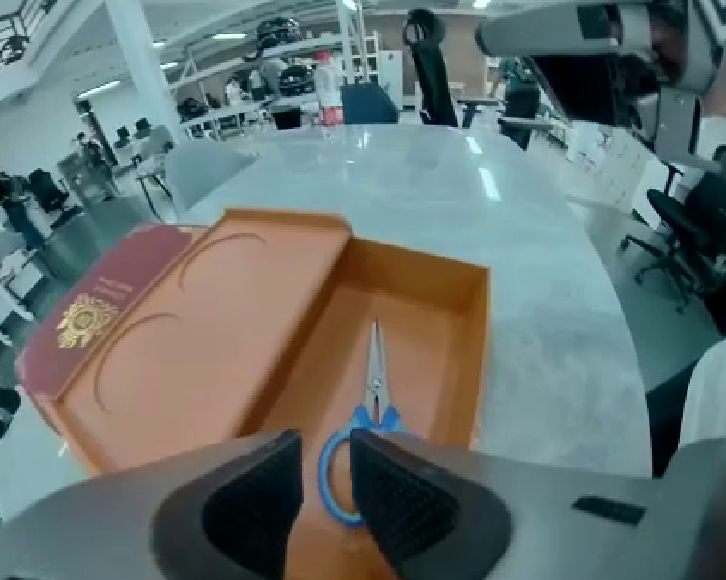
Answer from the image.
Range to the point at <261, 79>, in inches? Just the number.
80.7
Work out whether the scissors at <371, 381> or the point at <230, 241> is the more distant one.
point at <230, 241>
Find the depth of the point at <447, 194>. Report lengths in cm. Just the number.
40.6
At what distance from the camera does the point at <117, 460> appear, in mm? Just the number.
90
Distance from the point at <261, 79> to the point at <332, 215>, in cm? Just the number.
288.2
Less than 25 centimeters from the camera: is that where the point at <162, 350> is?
Yep.
